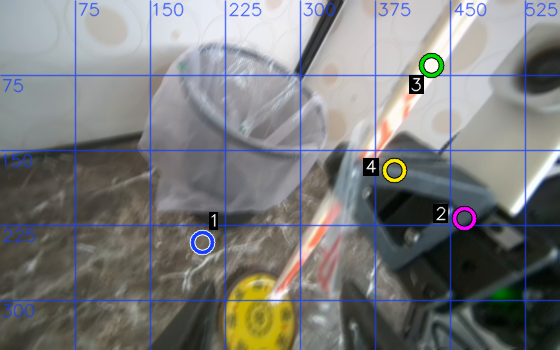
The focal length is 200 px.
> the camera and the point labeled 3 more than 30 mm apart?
Yes.
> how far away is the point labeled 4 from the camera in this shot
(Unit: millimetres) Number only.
95
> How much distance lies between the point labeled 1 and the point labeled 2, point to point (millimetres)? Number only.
413
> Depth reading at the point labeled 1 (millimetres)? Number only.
416
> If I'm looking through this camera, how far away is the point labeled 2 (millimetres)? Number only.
110
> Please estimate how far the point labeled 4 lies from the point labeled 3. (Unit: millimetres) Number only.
41
